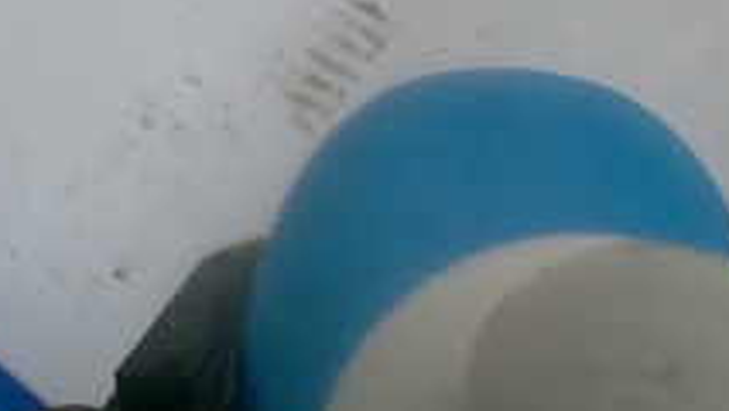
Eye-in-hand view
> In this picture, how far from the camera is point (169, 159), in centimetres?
37.8 cm
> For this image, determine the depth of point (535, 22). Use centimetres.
36.5 cm
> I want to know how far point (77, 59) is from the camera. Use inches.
15.2 in
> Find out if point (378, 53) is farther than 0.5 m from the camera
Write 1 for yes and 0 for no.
0
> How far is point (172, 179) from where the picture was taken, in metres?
0.377 m
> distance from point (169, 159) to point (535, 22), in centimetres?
19.4 cm
